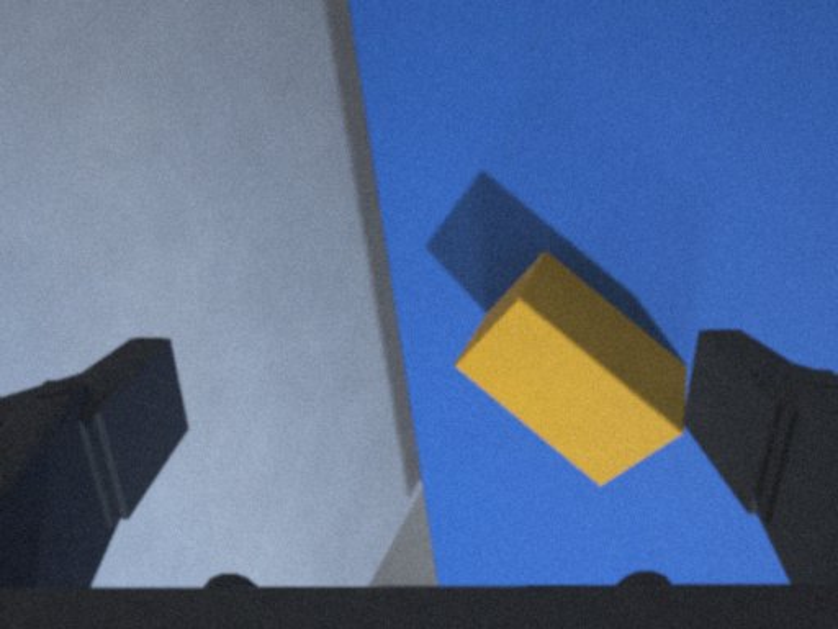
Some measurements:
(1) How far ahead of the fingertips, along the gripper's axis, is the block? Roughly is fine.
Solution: Around 13 cm
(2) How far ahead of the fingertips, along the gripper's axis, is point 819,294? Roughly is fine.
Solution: Around 14 cm
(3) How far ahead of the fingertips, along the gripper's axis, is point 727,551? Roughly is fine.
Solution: Around 16 cm
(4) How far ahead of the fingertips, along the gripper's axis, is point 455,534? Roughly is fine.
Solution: Around 23 cm
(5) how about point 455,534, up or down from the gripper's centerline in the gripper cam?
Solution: Down
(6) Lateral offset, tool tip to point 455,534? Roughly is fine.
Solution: Right 2 cm
